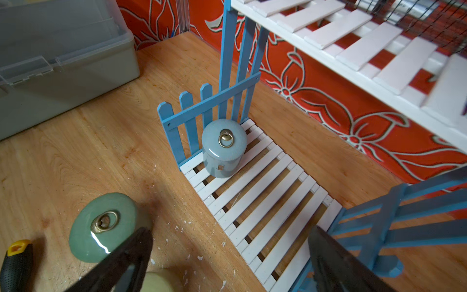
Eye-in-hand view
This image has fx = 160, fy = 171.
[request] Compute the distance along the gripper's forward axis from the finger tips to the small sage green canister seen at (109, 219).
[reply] Around 3.4 inches
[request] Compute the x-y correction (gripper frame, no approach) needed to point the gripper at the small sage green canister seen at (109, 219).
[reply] 6.2 inches to the left and 3.6 inches down
